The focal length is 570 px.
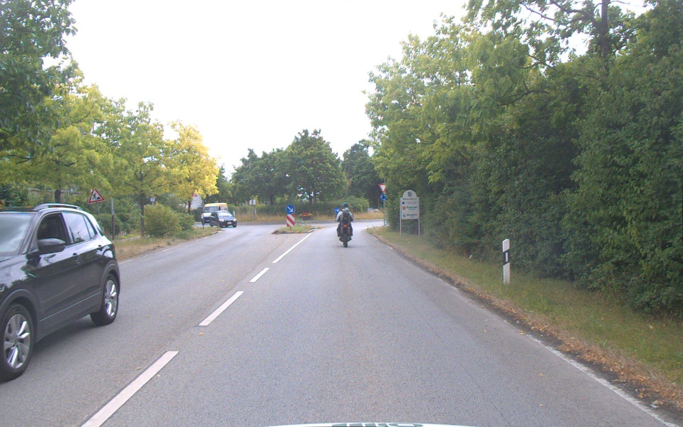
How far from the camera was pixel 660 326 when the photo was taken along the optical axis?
750 cm

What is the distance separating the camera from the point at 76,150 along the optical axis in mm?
19932

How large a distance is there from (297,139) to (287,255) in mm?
46580

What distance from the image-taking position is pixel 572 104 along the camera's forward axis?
1141 centimetres

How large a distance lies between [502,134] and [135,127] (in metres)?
13.5

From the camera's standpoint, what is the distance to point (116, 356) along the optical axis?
5901 millimetres

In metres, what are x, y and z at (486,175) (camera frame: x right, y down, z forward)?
(3.93, -0.92, 16.22)

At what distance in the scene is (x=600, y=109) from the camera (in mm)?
9169

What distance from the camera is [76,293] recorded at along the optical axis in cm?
637

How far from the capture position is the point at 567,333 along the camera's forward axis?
6943 millimetres

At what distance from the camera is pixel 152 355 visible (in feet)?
19.6

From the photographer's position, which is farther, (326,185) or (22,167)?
(326,185)

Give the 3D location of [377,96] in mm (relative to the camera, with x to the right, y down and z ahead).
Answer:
(1152, -4014, 21414)

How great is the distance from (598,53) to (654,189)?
220 cm

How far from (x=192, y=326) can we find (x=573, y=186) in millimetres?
7778

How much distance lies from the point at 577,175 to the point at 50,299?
8701 mm

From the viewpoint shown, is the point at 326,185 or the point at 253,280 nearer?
the point at 253,280

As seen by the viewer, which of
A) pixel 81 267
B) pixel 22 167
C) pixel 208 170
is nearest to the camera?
pixel 81 267

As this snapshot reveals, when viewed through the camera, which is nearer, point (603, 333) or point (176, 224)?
point (603, 333)

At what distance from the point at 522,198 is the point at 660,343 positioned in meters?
7.07

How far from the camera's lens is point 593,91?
11013 mm

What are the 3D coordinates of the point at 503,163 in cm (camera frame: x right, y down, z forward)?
(384, -109, 1408)

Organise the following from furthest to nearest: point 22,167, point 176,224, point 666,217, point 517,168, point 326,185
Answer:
point 326,185 → point 176,224 → point 22,167 → point 517,168 → point 666,217
